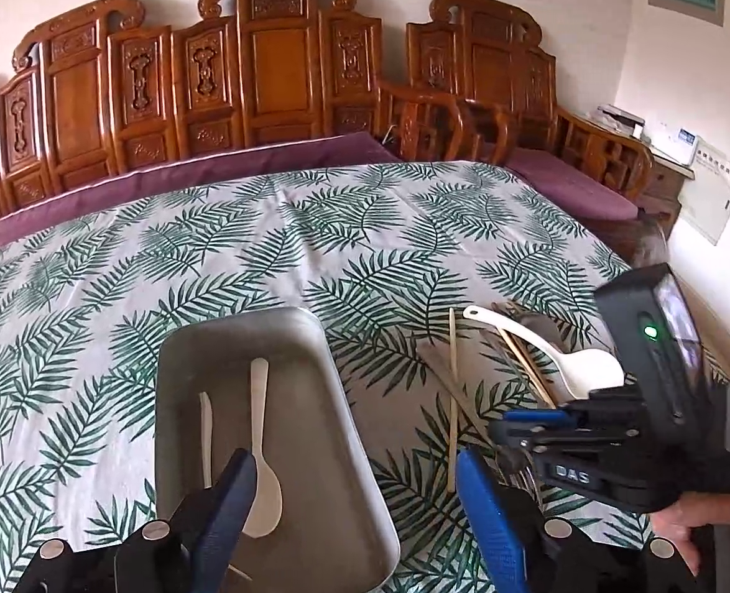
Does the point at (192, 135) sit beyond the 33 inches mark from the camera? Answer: Yes.
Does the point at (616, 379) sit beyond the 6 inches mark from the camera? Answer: Yes.
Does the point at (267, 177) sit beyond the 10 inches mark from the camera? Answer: Yes.
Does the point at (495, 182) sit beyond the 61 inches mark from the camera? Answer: No.
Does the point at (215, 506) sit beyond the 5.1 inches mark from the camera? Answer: No.
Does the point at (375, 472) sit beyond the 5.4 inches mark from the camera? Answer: Yes.
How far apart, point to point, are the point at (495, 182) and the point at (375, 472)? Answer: Approximately 25.1 inches.
